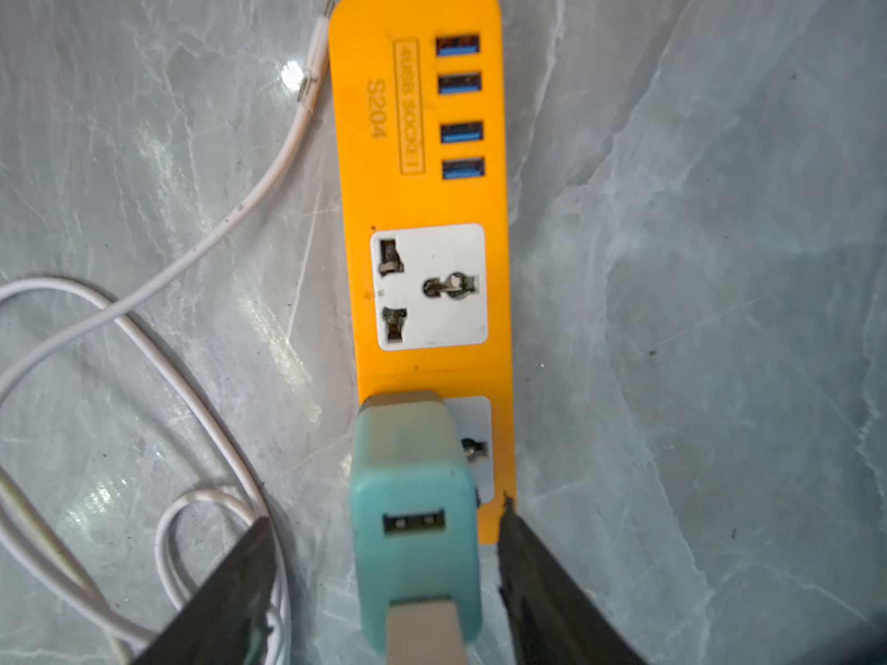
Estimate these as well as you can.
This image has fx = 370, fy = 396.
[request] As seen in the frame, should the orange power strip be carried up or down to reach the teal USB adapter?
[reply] Down
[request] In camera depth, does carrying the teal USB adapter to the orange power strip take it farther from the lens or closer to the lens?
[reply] Farther
